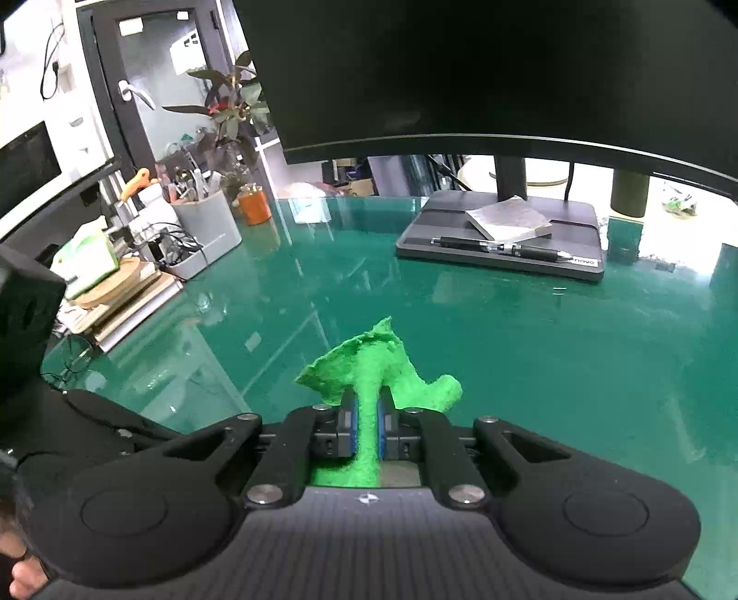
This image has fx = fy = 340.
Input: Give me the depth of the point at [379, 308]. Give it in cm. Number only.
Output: 30.3
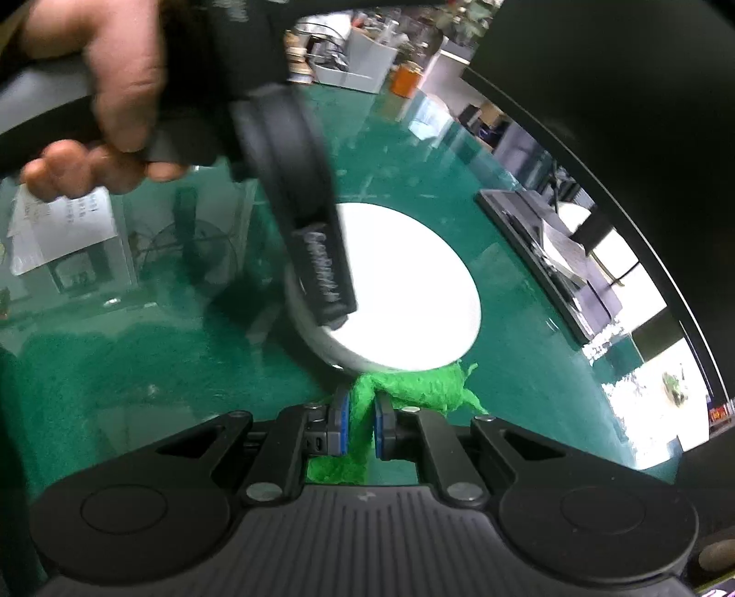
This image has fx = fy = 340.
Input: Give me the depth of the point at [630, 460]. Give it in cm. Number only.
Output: 25.5
